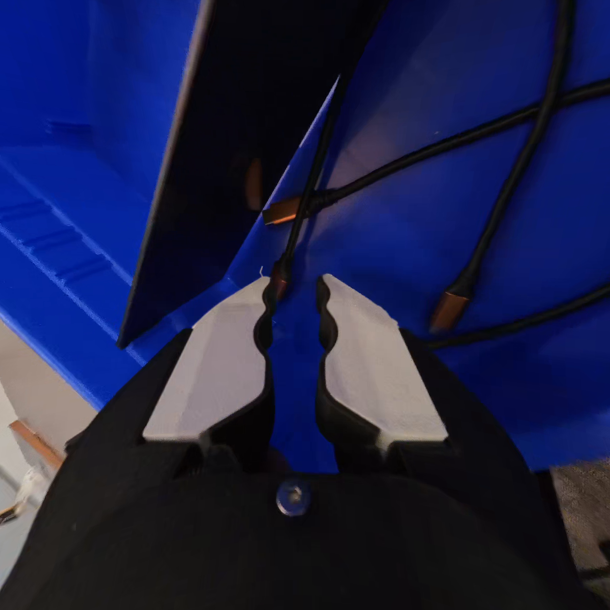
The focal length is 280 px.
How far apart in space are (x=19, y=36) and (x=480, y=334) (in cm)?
26.0

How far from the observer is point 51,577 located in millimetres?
41

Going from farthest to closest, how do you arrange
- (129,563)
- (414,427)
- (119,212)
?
(119,212)
(414,427)
(129,563)

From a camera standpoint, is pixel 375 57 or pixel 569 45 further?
pixel 375 57

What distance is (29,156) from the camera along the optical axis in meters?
0.159

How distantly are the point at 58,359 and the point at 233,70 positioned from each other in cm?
13.5

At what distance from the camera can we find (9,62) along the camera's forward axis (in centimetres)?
13.2

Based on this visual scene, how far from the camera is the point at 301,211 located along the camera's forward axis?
0.438 feet

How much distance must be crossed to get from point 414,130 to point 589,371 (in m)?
0.105

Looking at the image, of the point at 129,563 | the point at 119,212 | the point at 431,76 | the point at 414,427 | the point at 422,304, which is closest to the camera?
the point at 129,563

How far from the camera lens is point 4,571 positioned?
2846 mm

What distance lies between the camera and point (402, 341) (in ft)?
0.293

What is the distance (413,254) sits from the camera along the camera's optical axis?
132 millimetres

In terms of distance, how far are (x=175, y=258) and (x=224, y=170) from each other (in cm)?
4.1

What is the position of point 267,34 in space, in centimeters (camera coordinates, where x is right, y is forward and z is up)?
(-0.9, 6.7, 6.6)

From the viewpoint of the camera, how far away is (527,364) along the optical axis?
0.390ft

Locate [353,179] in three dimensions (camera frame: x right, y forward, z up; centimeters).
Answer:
(2.2, 12.8, 5.7)

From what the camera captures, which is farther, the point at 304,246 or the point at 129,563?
the point at 304,246

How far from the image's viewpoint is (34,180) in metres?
0.155

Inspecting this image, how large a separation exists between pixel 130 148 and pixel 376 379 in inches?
7.88

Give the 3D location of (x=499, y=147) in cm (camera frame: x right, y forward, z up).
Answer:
(7.0, 10.2, 5.6)

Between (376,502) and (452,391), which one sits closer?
(376,502)

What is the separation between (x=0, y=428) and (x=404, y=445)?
531.5 cm
